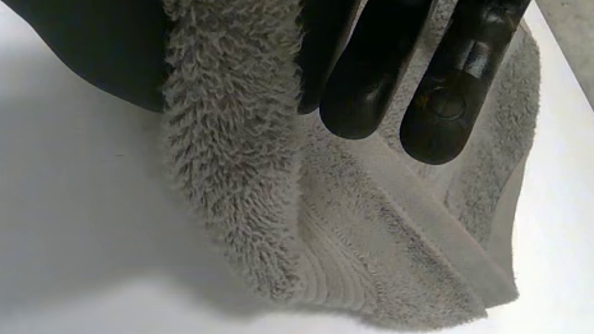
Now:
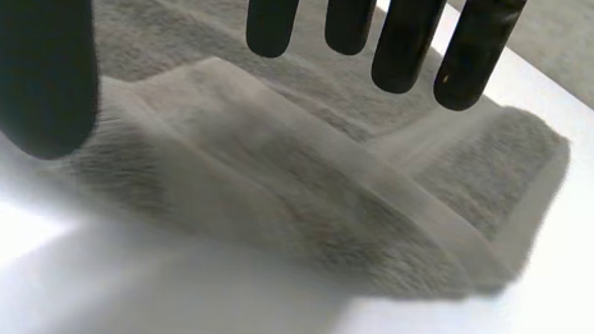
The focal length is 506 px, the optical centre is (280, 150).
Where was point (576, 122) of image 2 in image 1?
[585, 133]
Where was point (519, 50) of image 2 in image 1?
[567, 51]
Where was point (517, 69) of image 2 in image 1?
[557, 67]
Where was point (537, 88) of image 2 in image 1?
[566, 90]
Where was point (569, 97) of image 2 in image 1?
[589, 111]
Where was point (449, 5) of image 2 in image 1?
out of view
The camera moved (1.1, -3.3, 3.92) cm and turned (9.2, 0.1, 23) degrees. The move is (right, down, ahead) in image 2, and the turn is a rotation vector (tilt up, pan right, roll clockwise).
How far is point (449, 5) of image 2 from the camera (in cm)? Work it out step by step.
In image 1: out of view, so can't triangulate
Depth ≈ 61.9 cm
